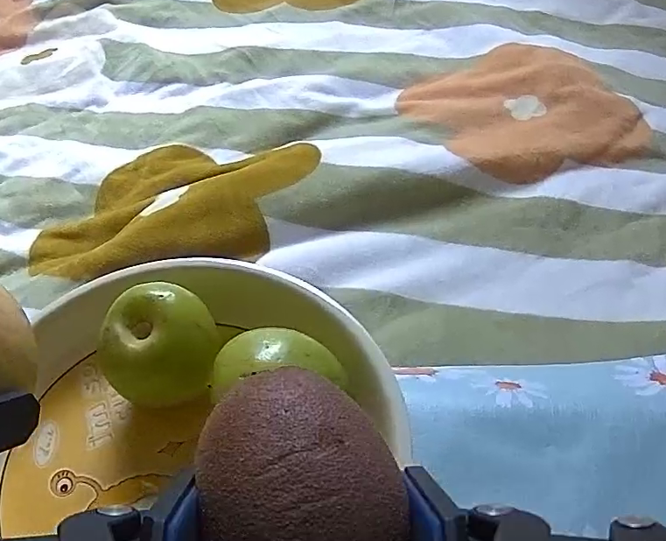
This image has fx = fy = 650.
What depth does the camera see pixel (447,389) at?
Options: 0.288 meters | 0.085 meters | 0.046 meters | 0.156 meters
0.288 meters

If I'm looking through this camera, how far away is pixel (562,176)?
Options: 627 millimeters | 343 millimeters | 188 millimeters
627 millimeters

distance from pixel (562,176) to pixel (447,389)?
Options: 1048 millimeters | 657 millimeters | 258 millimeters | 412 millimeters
412 millimeters

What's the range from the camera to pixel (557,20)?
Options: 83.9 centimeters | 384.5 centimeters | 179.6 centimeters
83.9 centimeters

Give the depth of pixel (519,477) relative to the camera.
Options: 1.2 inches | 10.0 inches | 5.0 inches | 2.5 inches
10.0 inches

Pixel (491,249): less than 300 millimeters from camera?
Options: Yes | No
No

